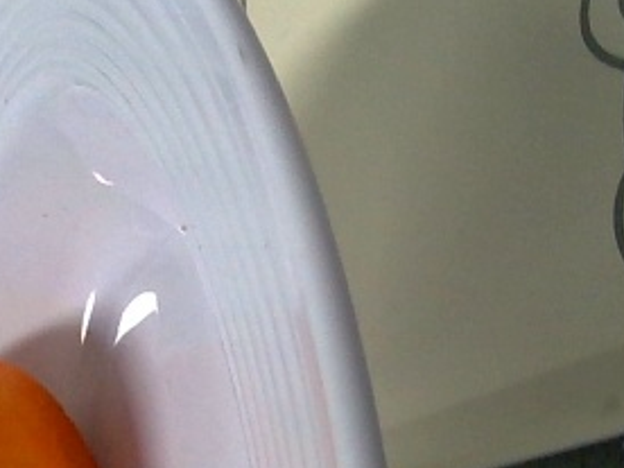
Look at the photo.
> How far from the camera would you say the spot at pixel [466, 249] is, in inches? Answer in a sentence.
Relative to the camera, the spot at pixel [466, 249] sits at a depth of 9.4 inches.
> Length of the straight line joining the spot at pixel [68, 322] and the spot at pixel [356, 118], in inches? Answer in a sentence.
In the real scene, the spot at pixel [68, 322] and the spot at pixel [356, 118] are separated by 4.9 inches, point to point.
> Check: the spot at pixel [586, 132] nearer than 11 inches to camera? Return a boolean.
True
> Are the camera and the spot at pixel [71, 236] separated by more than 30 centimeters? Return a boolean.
False
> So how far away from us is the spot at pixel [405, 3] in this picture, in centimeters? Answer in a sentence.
The camera is separated from the spot at pixel [405, 3] by 27.1 centimeters.
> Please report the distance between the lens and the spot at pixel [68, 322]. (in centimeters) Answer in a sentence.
The estimated depth of the spot at pixel [68, 322] from the camera is 18.7 centimeters.
